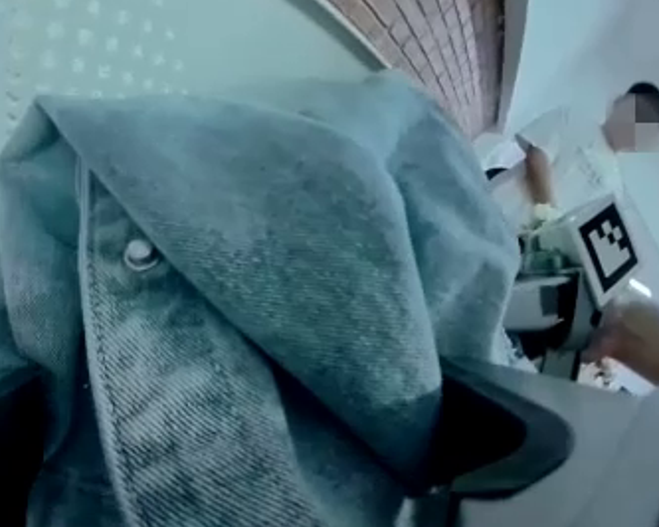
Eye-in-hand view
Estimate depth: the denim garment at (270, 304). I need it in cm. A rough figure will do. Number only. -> 7
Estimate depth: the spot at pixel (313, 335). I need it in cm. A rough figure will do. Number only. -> 7
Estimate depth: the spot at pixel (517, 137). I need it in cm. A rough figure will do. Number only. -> 272
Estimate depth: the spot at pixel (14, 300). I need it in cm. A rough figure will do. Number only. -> 5
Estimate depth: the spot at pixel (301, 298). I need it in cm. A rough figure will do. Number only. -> 7
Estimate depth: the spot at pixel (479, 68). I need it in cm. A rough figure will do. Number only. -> 129
